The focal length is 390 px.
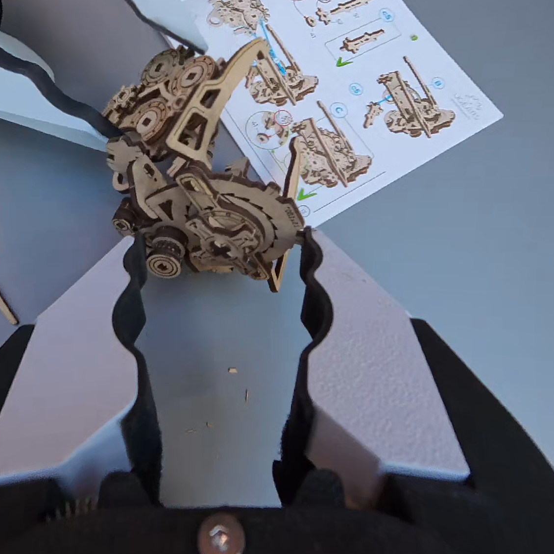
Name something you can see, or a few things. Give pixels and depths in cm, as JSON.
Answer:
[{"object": "wooden model", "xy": [189, 186], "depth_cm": 11.8}, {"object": "grey table", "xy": [520, 304], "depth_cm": 20.8}]

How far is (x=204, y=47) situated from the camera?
148mm

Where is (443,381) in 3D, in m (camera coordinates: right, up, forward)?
(0.031, -0.020, 0.082)

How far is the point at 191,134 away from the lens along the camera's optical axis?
127 millimetres

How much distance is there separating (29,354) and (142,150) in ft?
0.271

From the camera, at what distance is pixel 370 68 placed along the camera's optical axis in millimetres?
230

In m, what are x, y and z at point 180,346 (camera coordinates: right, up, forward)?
(-0.044, -0.030, 0.170)

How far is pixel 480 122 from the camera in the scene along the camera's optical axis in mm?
234

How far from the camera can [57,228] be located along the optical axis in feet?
0.560

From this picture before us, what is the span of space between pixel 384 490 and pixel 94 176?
17.7 cm

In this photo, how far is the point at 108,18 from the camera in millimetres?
205

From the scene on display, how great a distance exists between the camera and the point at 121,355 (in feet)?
0.258

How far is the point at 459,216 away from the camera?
0.215m

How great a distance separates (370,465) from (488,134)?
0.222m
